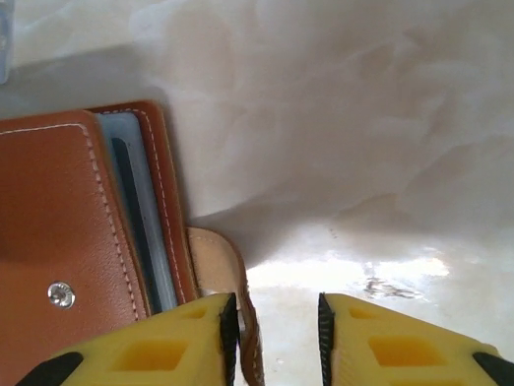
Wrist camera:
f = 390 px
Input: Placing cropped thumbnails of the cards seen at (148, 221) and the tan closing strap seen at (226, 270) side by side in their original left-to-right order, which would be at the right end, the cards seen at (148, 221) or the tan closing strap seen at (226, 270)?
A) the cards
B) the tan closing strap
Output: B
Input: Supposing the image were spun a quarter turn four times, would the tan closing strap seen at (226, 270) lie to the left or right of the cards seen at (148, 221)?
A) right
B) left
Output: A
